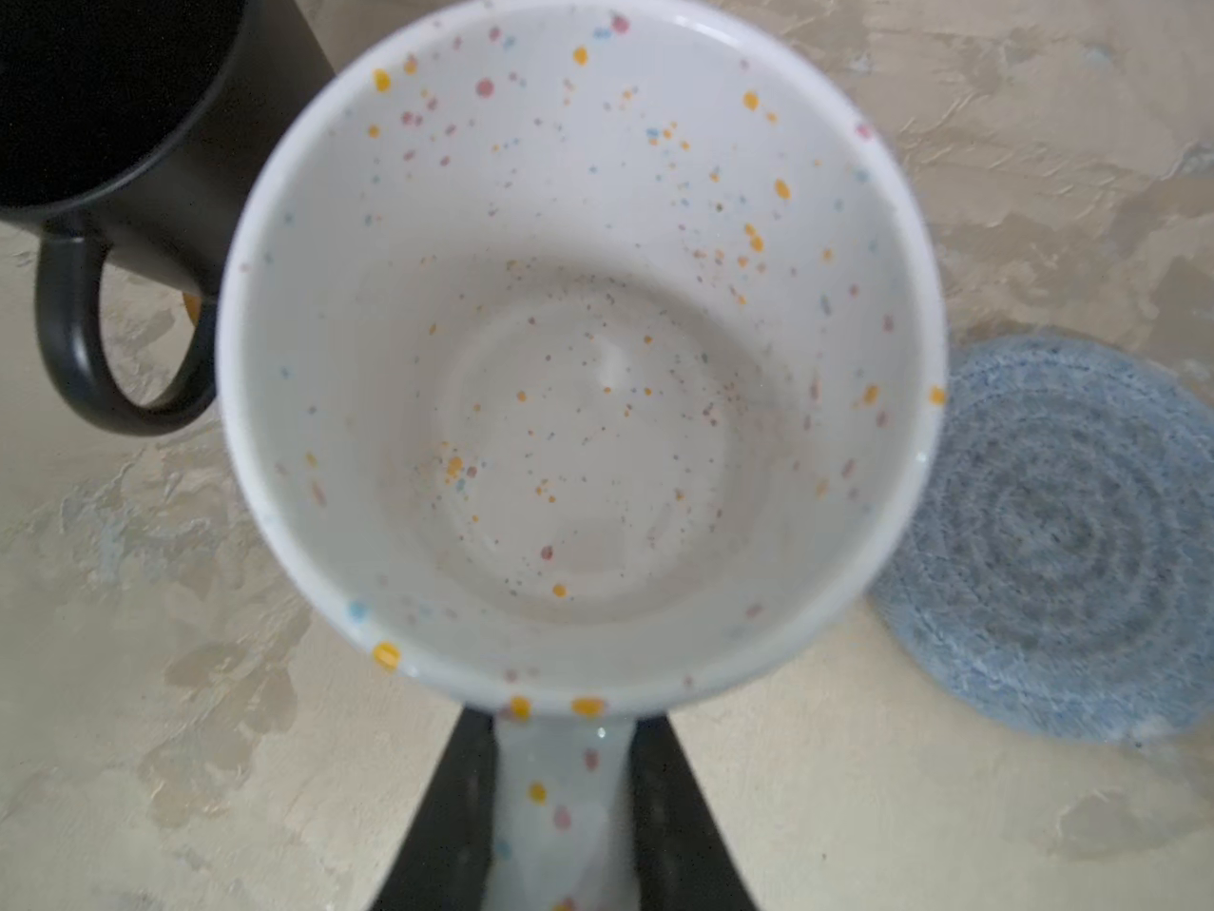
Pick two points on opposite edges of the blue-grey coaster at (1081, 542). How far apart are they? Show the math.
Real size ~ 10.3 cm
Edge pixels: (1034, 732), (1161, 370)
Apparent size = sqrt((1161 - 1034)**2 + (732 - 370)**2) = 384 px
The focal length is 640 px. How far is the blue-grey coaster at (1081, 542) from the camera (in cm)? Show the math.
Depth = focal length * real size / apparent size = 640 * 10.3 / 384 = 17.2 cm
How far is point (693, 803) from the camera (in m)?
0.07
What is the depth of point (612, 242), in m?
0.12
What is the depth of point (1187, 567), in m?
0.17
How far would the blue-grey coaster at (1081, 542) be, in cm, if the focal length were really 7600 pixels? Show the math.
Depth = focal length * real size / apparent size = 7600 * 10.3 / 384 = 203.9 cm
